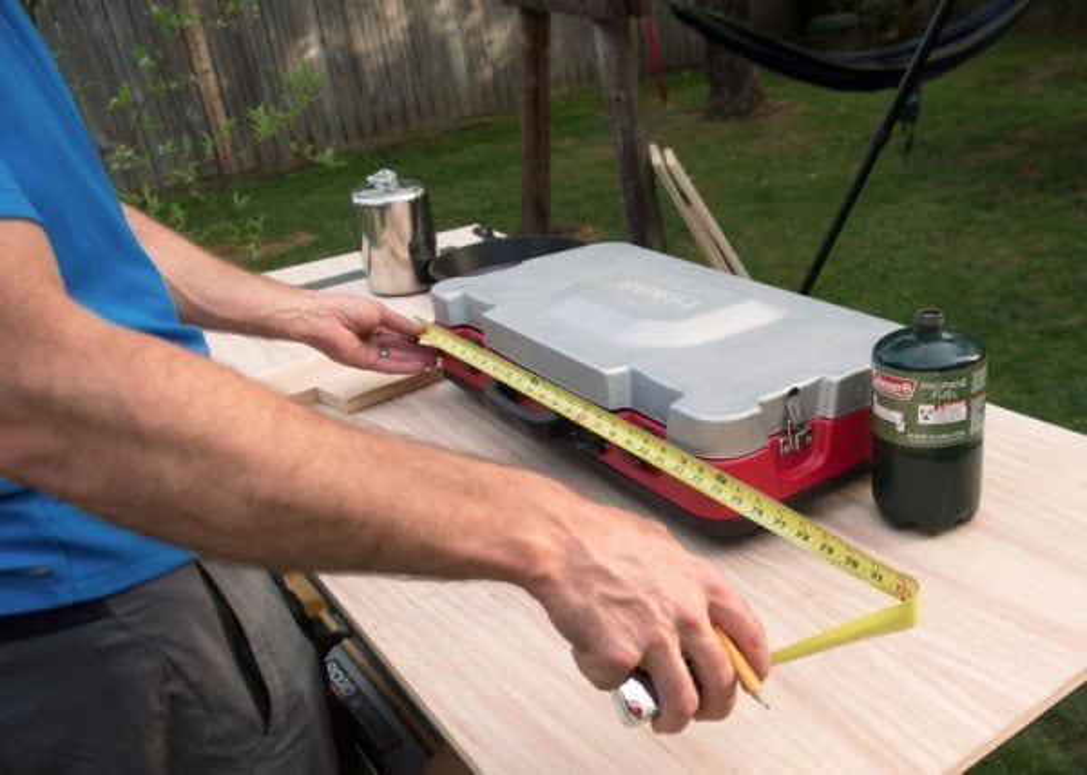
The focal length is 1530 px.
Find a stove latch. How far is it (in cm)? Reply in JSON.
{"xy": [794, 426], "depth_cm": 141.5}
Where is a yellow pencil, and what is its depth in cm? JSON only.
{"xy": [741, 669], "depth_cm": 112.7}
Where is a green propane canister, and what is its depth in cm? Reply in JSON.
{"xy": [928, 424], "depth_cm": 135.2}
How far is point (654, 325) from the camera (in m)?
1.531
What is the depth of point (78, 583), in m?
1.308
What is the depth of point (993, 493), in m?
1.458
